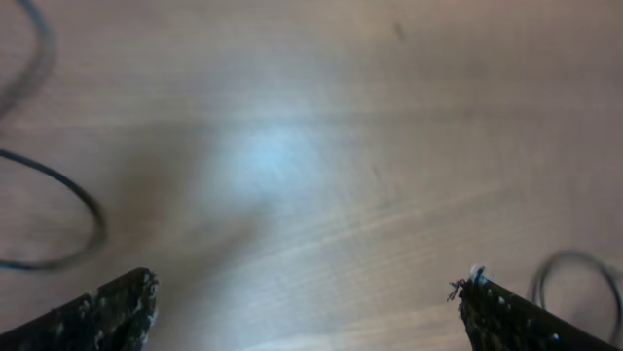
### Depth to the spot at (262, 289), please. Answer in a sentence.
The photo places the spot at (262, 289) at a depth of 0.297m.

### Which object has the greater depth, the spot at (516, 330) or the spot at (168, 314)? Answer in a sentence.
Checking the spot at (516, 330) against the spot at (168, 314), the farther from the camera turns out to be the spot at (168, 314).

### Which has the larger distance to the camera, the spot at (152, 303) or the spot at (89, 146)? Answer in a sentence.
Between the spot at (152, 303) and the spot at (89, 146), the more distant from the lens is the spot at (89, 146).

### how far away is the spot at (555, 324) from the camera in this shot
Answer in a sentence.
Measured from the camera, the spot at (555, 324) is 0.064m away.

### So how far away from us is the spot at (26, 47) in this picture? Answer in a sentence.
The spot at (26, 47) is at a depth of 0.246m.

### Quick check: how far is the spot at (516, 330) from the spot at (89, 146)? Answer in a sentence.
The distance from the spot at (516, 330) to the spot at (89, 146) is 0.302m.

